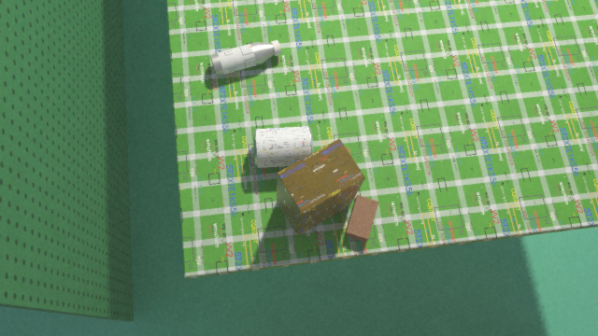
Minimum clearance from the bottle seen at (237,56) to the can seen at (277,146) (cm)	14.6
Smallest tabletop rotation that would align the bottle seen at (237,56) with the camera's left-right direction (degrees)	19
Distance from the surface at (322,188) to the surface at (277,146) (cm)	17.2
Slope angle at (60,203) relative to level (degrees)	90
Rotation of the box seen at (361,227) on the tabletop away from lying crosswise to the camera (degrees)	72
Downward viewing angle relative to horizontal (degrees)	72
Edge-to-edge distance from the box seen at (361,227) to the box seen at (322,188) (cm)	0.6
